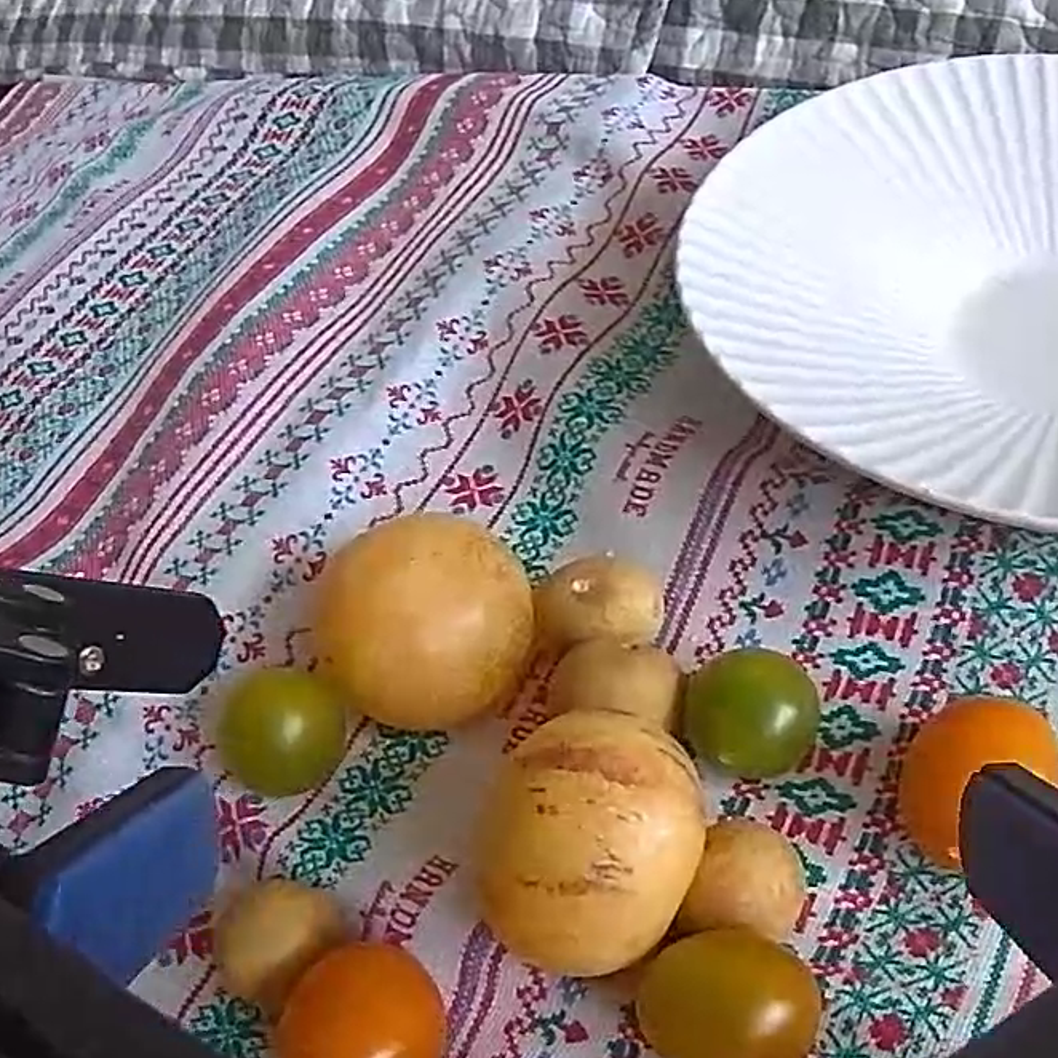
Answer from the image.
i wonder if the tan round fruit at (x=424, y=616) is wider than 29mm Yep.
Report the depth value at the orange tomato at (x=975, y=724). 21.4cm.
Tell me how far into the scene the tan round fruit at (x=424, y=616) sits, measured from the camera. 25.2cm.
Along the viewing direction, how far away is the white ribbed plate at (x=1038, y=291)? 32.5cm.
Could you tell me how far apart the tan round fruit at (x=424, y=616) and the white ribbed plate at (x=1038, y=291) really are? 20.0cm.
